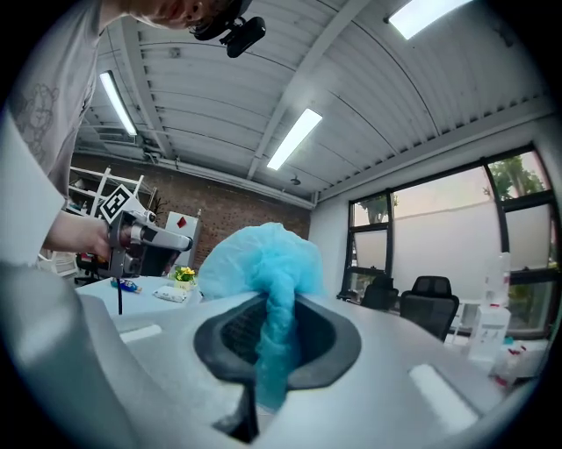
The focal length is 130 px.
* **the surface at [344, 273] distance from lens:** 257.9 centimetres
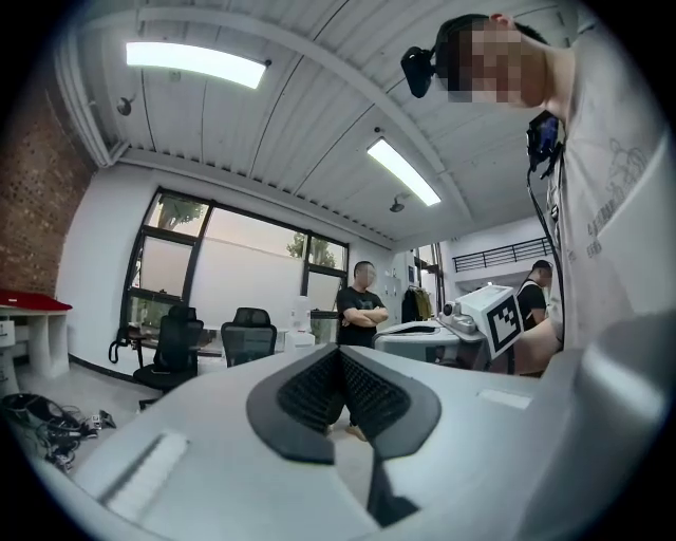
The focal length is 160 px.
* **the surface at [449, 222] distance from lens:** 284.3 centimetres
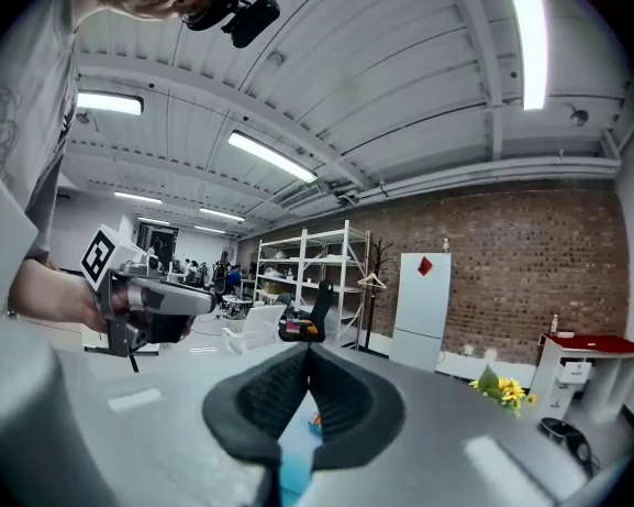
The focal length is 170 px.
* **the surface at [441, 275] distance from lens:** 143.4 centimetres
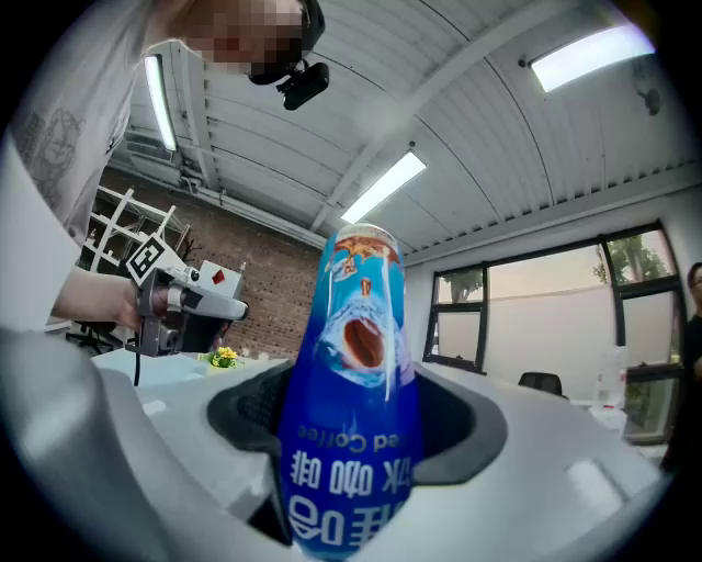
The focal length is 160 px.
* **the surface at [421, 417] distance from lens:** 5.8 centimetres
